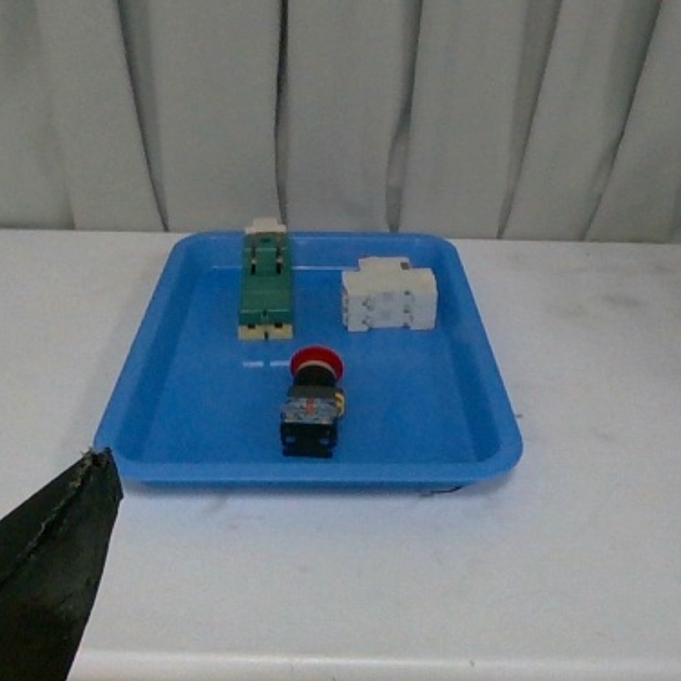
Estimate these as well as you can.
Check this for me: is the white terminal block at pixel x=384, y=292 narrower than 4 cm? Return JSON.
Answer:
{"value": false}
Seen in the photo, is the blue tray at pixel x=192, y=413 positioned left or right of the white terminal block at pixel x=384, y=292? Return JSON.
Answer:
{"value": "left"}
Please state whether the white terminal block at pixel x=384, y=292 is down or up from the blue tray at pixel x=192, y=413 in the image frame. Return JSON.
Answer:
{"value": "up"}
